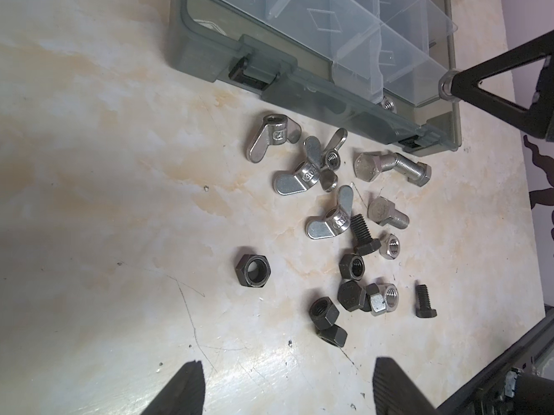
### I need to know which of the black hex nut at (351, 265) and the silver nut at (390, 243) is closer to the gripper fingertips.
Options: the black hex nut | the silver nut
the black hex nut

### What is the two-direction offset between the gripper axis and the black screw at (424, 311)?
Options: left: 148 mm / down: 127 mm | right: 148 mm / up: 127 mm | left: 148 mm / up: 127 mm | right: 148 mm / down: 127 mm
right: 148 mm / down: 127 mm

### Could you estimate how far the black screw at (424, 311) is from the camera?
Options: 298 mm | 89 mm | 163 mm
298 mm

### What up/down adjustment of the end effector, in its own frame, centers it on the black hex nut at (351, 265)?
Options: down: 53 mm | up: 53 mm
down: 53 mm

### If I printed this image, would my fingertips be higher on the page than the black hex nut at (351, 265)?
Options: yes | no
no

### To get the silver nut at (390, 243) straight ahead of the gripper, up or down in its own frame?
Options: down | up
down

